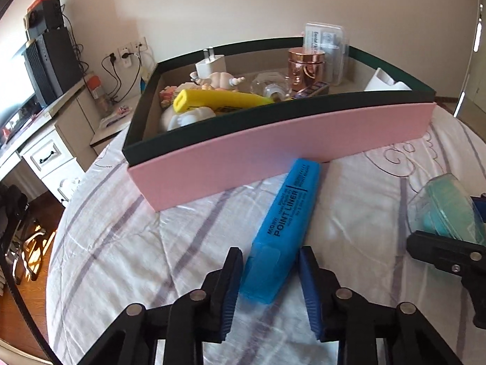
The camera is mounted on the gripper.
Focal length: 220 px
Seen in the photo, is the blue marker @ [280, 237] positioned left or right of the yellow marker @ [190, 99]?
right
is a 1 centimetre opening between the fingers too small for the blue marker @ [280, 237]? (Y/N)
Y
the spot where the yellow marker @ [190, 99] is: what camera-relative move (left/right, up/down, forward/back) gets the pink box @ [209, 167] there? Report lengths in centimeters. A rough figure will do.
left by 2 centimetres / up by 5 centimetres / back by 1 centimetre
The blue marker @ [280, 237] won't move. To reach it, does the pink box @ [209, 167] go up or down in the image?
down
